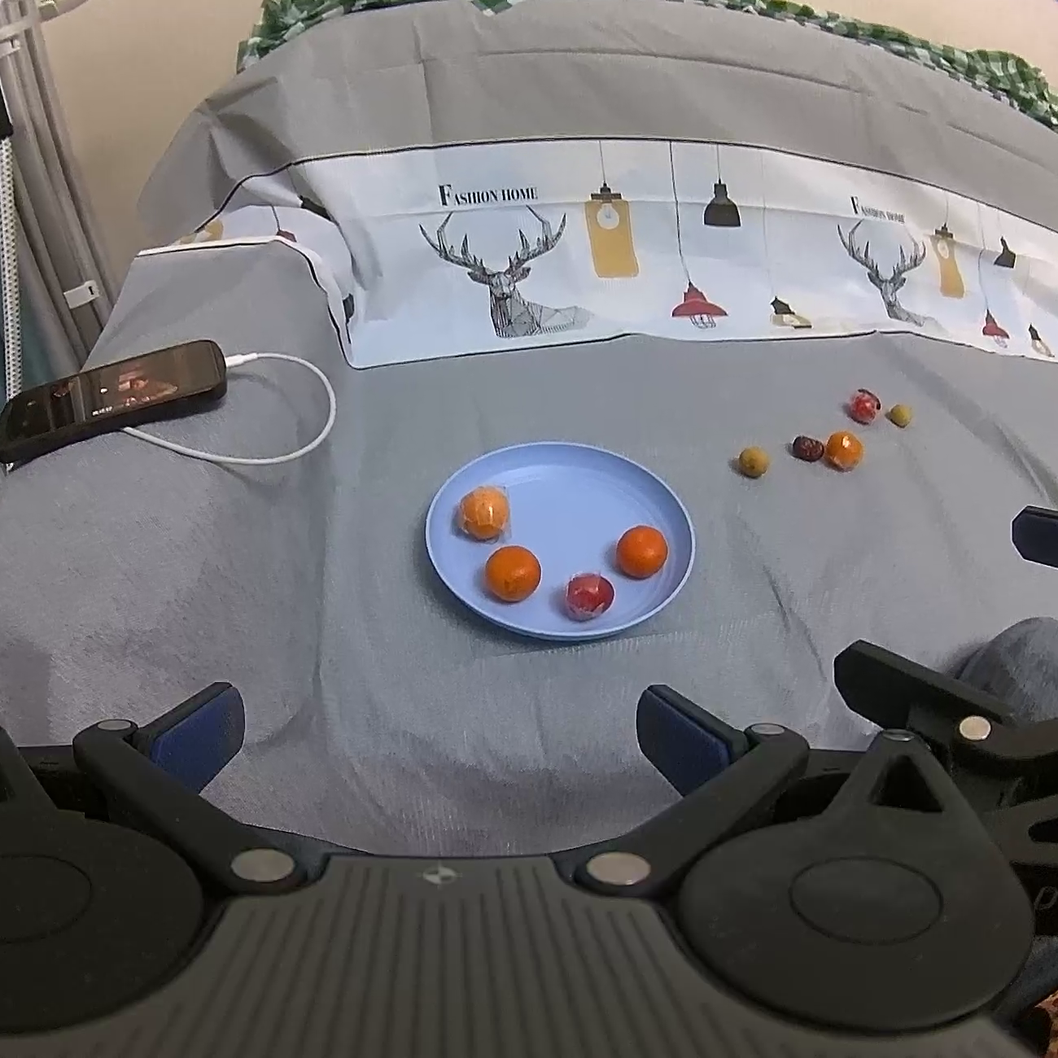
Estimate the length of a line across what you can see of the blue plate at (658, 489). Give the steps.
Real span ≈ 20.1 cm
Edge pixels: (426, 542), (694, 542)
Apparent span = 694 − 426 = 268 px
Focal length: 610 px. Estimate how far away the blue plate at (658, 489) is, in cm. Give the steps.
Depth = focal length × real span / apparent span = 610 × 20.1 / 268 = 45.8 cm
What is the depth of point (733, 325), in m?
0.69
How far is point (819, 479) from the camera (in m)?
0.49
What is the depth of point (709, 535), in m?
0.45
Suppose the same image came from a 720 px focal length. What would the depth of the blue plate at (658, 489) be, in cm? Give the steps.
Depth = focal length × real span / apparent span = 720 × 20.1 / 268 = 54.0 cm
